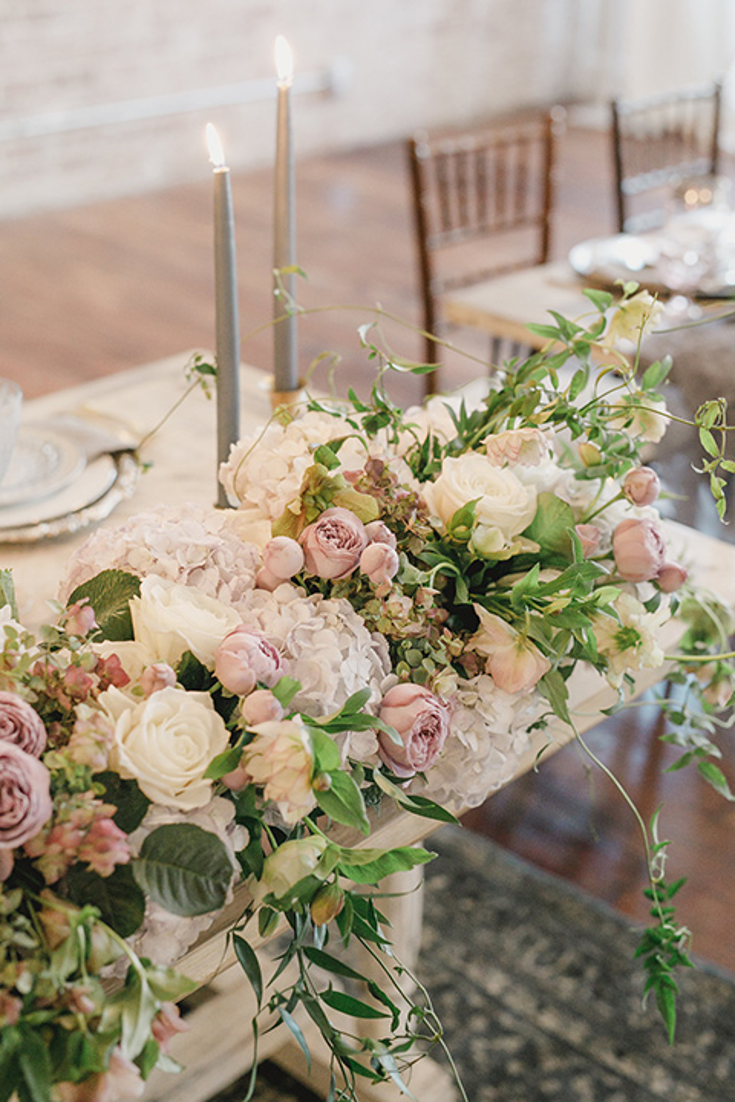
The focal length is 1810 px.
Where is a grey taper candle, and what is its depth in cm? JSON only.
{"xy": [225, 308], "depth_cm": 143.0}
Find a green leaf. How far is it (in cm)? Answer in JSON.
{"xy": [184, 870], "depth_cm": 105.6}
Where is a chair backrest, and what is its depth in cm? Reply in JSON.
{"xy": [481, 204], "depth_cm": 316.9}
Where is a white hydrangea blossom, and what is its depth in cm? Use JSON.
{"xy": [173, 551], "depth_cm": 121.6}
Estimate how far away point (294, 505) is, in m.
1.250
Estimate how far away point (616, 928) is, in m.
2.205
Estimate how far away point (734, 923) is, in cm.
221.1
